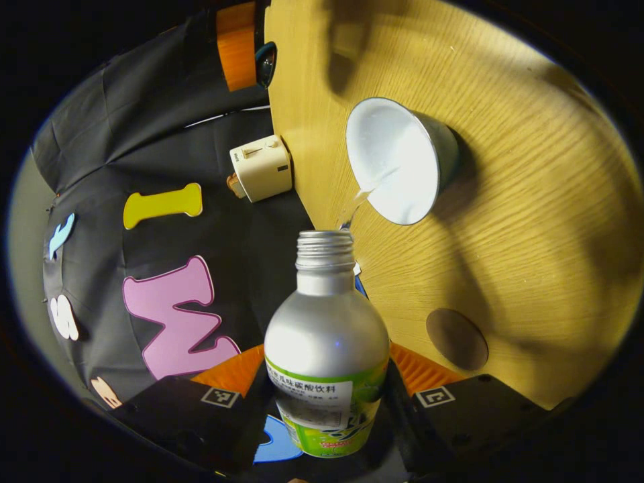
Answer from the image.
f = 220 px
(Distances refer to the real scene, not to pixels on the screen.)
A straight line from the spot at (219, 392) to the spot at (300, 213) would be 65.0 centimetres long.
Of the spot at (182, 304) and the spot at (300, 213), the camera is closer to the spot at (182, 304).
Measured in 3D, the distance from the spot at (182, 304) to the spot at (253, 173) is 46.9 centimetres.
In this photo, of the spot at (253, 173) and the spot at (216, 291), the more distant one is the spot at (253, 173).
